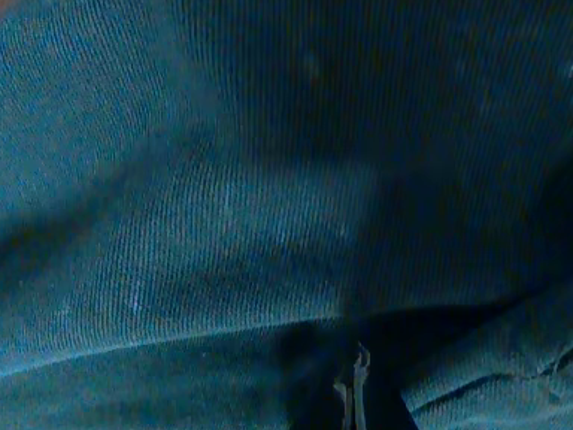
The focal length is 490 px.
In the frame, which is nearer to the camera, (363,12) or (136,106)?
(363,12)

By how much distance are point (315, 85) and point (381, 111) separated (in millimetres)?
13

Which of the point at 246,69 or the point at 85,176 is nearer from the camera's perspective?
the point at 246,69

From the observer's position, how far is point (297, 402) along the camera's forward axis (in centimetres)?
11.2

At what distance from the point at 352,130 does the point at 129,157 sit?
1.91 inches

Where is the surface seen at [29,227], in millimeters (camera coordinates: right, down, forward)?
(-58, 3, 119)

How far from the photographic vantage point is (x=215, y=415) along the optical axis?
120 millimetres

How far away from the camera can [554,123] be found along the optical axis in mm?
84

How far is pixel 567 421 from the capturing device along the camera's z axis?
10.5cm

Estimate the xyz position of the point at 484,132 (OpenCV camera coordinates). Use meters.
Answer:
(0.037, -0.016, 0.087)

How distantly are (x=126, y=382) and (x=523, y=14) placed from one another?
0.395ft

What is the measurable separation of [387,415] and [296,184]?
0.05 meters

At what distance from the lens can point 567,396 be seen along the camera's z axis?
0.305ft

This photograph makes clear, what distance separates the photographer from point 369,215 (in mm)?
97

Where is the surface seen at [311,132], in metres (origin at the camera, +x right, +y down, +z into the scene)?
(0.005, -0.016, 0.092)

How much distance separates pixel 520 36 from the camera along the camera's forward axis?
0.252 ft

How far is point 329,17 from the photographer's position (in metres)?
0.08

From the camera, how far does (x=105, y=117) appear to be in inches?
4.15

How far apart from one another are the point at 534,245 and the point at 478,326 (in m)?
0.02

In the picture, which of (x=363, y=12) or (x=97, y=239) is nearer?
(x=363, y=12)
